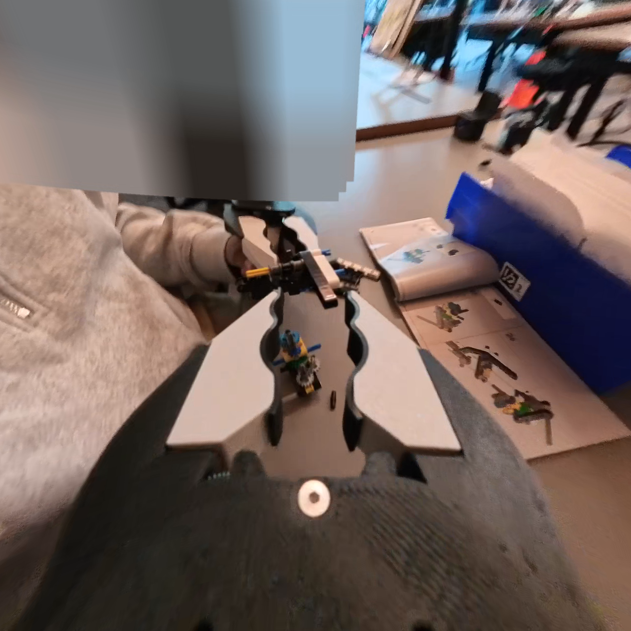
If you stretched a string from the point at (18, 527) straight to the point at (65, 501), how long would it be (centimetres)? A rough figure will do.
About 2 centimetres.
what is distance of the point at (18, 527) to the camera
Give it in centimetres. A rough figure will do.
About 14 centimetres.
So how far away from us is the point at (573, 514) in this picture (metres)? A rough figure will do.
About 0.19 metres.
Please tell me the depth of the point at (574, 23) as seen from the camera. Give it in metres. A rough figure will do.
About 1.62 metres.
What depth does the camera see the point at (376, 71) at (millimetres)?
About 1279 millimetres.
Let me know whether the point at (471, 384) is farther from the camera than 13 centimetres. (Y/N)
Y.
